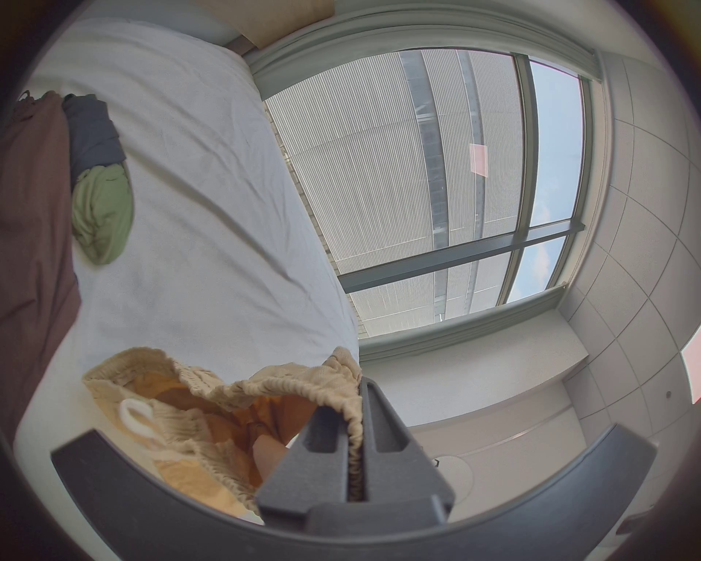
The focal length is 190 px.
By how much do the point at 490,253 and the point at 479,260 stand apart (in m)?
0.13

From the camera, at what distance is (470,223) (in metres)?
1.30

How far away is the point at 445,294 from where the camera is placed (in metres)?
1.64

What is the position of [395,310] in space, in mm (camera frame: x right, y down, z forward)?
(427, 283, 1730)

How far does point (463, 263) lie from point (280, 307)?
54.76 inches

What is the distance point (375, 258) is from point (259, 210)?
3.445ft

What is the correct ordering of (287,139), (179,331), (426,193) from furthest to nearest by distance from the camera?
1. (426,193)
2. (287,139)
3. (179,331)

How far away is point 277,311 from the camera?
53.4 cm

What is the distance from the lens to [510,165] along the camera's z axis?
38.74 inches

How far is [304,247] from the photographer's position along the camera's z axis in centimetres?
88.2

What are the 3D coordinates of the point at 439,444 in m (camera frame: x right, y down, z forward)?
(1.045, 1.913, 1.642)

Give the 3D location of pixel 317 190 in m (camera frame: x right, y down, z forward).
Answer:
(-0.202, -0.564, 1.109)

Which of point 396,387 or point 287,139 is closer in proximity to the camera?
point 287,139

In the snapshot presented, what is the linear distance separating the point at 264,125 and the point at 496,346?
9.133 feet

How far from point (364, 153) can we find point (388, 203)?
0.36 m

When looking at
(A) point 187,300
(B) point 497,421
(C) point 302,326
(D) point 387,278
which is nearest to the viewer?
(A) point 187,300

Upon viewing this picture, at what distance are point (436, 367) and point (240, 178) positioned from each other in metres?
2.29

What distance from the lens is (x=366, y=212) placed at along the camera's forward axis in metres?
1.23

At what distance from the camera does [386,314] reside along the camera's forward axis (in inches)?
68.94

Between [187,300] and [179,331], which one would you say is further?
[187,300]

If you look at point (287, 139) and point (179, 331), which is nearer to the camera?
point (179, 331)

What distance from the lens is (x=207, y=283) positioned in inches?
12.40

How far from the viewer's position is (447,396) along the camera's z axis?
1.64 m
